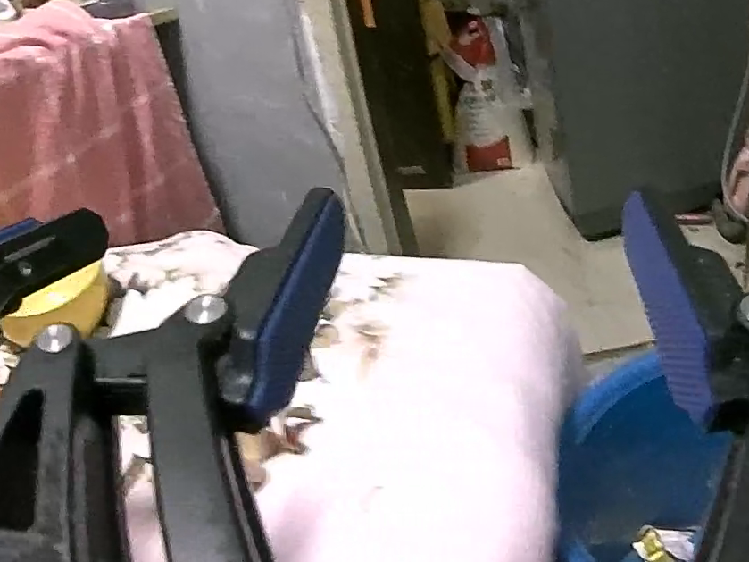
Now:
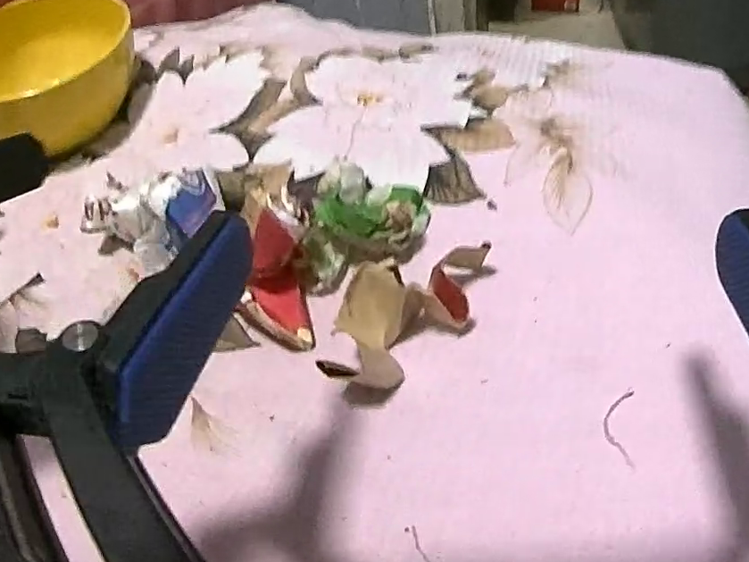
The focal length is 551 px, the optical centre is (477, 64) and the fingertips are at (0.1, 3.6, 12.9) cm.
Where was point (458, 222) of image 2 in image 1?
[305, 391]
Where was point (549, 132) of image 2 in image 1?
[364, 333]
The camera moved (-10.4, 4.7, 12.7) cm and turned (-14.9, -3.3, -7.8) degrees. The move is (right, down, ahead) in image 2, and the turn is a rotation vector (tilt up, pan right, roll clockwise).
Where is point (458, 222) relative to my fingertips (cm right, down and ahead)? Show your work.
In image 1: (305, 391)
Lens distortion: too large to triangulate
Estimated depth ≈ 21.0 cm
Right of the camera ≈ -0.7 cm
Down from the camera ≈ 6.2 cm
From the fingertips = (right, down, depth) − fingertips = (-0.7, 6.2, 21.0) − (0.1, 3.6, 12.9) = (-0.8, 2.6, 8.1) cm
If I closed now, would that point be between the fingertips? no
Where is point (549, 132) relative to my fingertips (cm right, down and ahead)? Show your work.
In image 1: (364, 333)
Lens distortion: too large to triangulate
Estimated depth ≈ 24.1 cm
Right of the camera = (x − centre x) × depth ÷ focal length = (549 − 477) × 24.1 ÷ 551 = 3.1 cm
Down from the camera = (y − centre y) × depth ÷ focal length = (132 − 64) × 24.1 ÷ 551 = 3.0 cm
From the fingertips = (right, down, depth) − fingertips = (3.1, 3.0, 24.1) − (0.1, 3.6, 12.9) = (3.0, -0.6, 11.2) cm
If I closed now, would that point be between the fingertips? no
